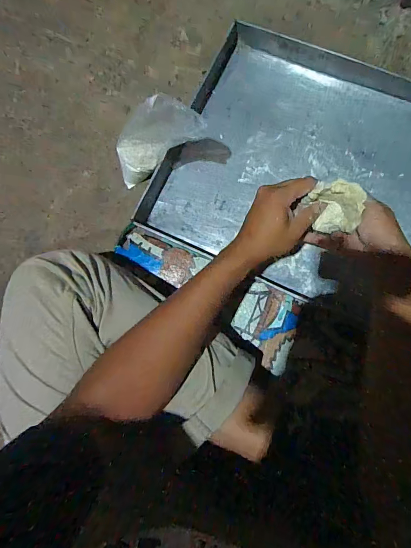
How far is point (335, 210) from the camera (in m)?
0.39
